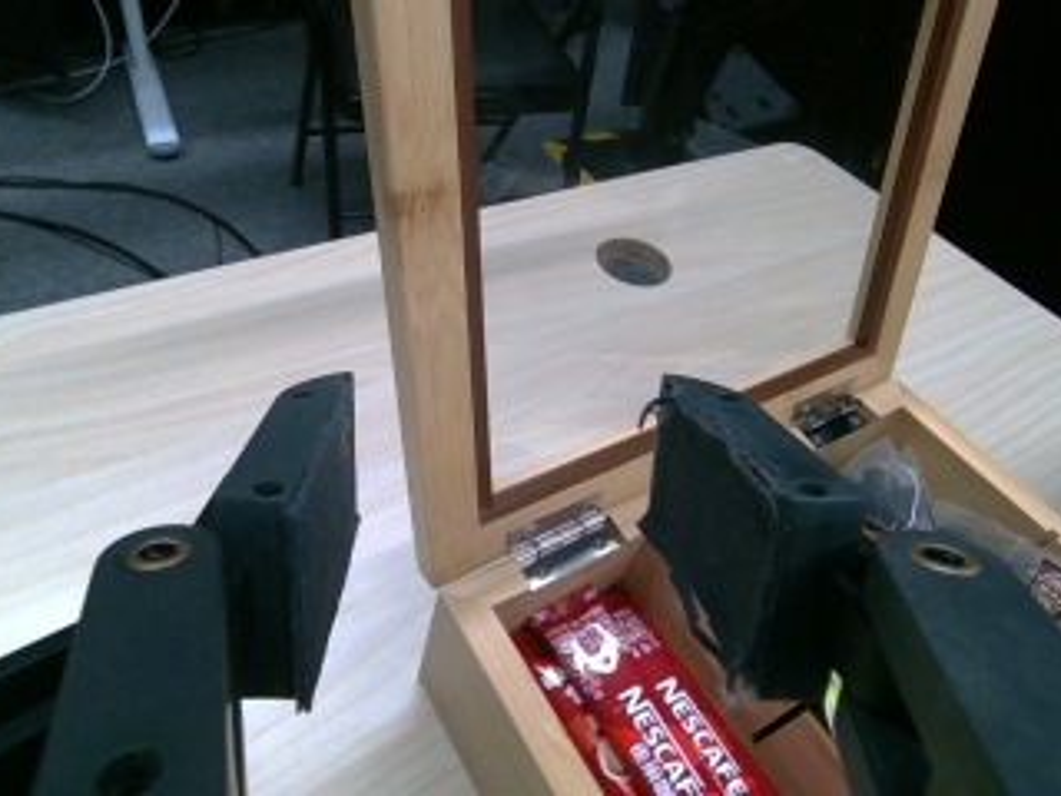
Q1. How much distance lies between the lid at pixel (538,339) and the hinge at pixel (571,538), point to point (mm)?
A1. 71 millimeters

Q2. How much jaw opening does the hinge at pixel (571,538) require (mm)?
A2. 18 millimeters

